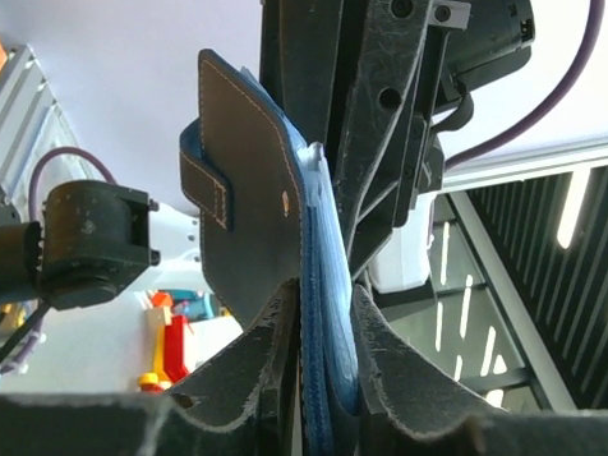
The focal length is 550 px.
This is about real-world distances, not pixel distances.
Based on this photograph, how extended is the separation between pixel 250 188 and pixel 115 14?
563 millimetres

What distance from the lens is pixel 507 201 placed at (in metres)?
4.25

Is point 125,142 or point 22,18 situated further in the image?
point 125,142

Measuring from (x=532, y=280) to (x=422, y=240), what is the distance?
4.00 m

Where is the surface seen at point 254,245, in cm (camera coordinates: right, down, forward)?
(-1.4, 0.5, 16.2)

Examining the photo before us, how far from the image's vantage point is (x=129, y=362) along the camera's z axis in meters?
0.77

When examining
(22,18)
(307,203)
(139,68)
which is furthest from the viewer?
(139,68)

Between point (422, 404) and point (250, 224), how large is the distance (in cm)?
9.6

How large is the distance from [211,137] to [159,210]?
297 mm

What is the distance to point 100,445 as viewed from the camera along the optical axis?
32mm

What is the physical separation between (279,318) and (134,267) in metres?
0.33

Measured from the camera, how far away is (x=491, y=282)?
4.25m

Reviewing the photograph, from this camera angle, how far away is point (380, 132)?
191 millimetres

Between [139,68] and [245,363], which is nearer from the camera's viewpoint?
[245,363]

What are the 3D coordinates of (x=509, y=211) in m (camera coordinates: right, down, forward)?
(1.615, -0.131, 4.279)

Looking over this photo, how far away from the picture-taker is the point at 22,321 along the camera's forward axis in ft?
1.69

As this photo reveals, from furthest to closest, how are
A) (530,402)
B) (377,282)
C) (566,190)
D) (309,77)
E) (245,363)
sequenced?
(530,402) → (566,190) → (377,282) → (309,77) → (245,363)

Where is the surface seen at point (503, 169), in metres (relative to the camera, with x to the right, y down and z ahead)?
(0.302, -0.089, 0.820)

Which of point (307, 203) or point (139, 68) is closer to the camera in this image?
point (307, 203)

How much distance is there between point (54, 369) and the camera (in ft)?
1.86

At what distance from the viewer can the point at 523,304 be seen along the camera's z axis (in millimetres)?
4155

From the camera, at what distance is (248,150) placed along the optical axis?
154 mm

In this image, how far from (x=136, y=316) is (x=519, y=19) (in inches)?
28.23
